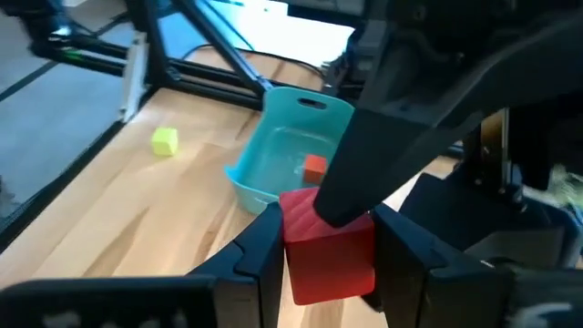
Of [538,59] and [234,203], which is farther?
[234,203]

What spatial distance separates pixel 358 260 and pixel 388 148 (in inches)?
1.49

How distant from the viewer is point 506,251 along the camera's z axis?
0.121m

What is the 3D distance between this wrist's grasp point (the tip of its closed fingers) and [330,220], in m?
0.018

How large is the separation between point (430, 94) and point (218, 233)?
1.165ft

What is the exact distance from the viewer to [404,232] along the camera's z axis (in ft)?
0.259

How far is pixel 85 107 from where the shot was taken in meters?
1.645

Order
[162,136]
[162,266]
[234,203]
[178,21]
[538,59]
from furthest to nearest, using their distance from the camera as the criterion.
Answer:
[178,21]
[162,136]
[234,203]
[162,266]
[538,59]

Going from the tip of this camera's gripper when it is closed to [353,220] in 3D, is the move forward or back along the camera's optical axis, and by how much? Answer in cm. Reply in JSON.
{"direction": "back", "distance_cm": 1.8}

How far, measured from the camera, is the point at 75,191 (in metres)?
0.404

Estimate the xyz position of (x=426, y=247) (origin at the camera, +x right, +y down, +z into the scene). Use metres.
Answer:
(0.031, 0.020, 0.071)

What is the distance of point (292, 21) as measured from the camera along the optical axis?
78.9cm

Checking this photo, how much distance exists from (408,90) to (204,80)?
22.21 inches

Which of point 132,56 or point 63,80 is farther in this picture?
point 63,80

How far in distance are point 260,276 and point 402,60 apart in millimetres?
66

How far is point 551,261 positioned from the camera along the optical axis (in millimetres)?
117

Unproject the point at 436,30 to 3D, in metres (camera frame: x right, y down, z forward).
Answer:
(0.037, -0.035, 0.077)

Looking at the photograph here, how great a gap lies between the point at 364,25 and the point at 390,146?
381 mm

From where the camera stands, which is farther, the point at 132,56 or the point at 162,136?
the point at 132,56

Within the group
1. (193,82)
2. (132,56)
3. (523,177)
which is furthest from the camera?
(193,82)

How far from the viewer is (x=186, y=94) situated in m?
0.563

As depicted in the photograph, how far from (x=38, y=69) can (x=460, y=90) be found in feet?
8.158

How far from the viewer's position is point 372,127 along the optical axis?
0.269 ft

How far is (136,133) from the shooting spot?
1.588 feet

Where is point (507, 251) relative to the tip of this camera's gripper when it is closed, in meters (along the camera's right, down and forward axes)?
(0.077, 0.017, 0.012)

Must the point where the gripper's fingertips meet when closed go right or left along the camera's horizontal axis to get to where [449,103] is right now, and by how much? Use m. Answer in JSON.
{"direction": "right", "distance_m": 0.029}

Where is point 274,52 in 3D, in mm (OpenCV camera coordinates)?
(-54, -260, 681)
